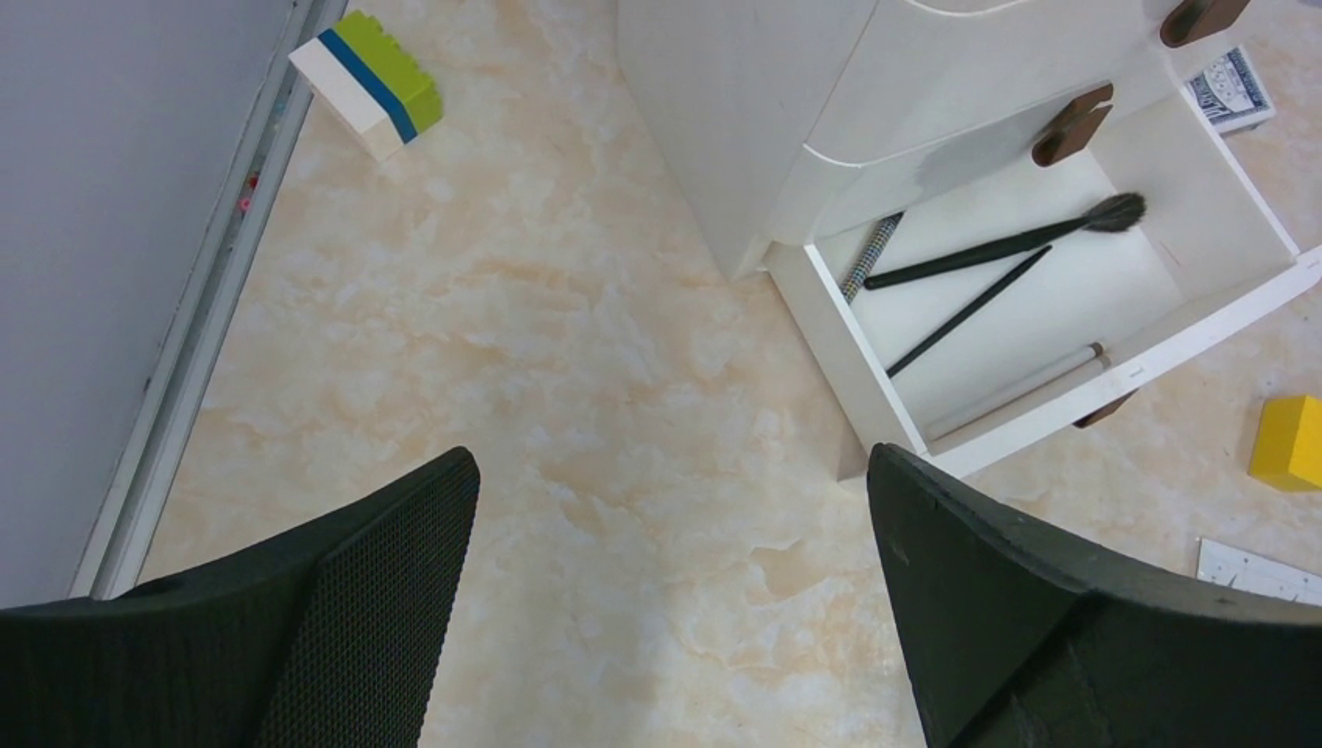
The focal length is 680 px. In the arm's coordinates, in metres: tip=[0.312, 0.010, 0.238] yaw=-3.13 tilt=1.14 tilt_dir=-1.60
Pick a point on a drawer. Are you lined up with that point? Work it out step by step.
Drawer: at (1149, 292)
Going straight down, the gripper lands at: (633, 520)
Offset right in the picture ≈ 0.311 m
Offset up in the picture ≈ 0.138 m
Picture right, in the arm's axes = (cos(yaw), sin(yaw)) = (cos(-3.13), sin(-3.13)) = (-1.000, -0.012)
Picture up, in the arm's axes = (-sin(yaw), cos(yaw)) = (0.012, -1.000)
Move = offset right * picture right + offset up * picture up = 0.311 * (-1.000, -0.012) + 0.138 * (0.012, -1.000) = (-0.309, -0.142) m
Goal = tip + move = (0.312, 0.010) + (-0.309, -0.142) = (0.003, -0.132) m
Distance to move = sqrt((-0.309)^2 + (-0.142)^2) = 0.340 m
Lined up (within 0.02 m)? 0.340 >= 0.02, so no
